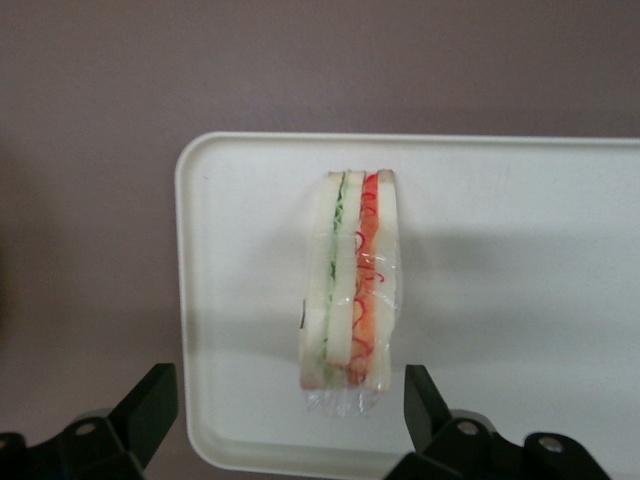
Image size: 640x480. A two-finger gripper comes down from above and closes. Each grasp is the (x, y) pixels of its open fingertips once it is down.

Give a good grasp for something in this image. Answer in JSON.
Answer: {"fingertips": [[289, 280], [417, 290]]}

